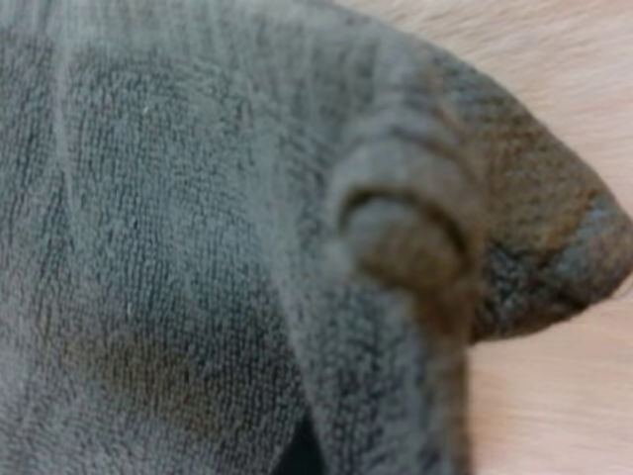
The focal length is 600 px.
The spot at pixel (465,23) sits 7.1 inches from the camera.
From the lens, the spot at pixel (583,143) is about 7.3 inches away.
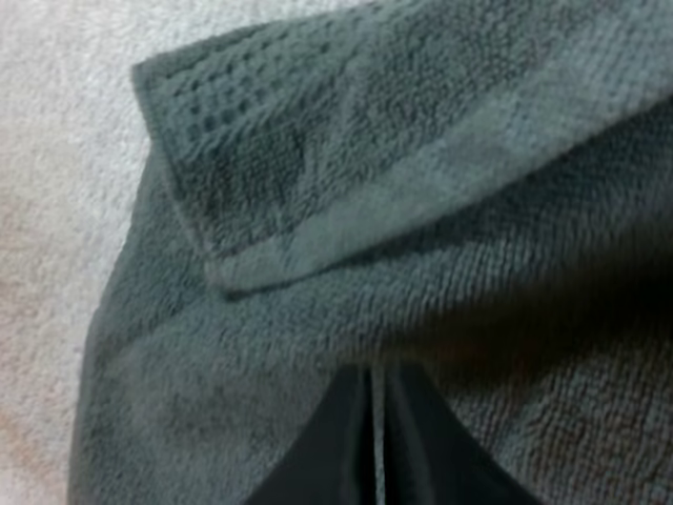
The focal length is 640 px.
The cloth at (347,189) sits 6.5 inches from the camera.
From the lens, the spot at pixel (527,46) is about 5.6 inches away.
